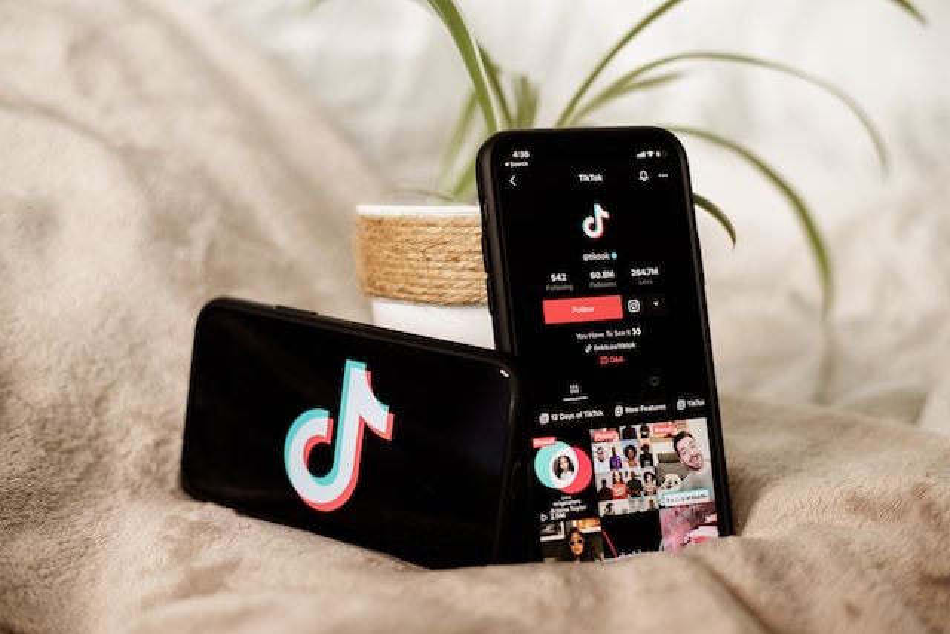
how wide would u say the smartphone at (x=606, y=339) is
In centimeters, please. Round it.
7 centimeters

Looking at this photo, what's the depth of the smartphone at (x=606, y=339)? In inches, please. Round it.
20 inches

